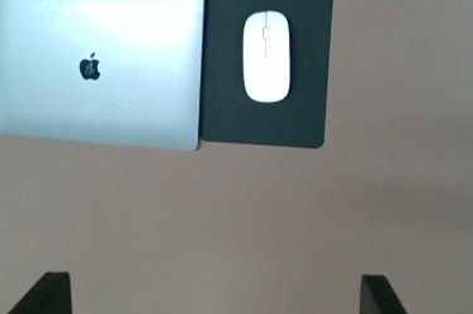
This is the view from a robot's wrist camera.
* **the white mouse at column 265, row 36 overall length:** 0.112 meters
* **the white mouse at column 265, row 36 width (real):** 0.057 meters
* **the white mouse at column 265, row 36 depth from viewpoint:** 0.612 meters
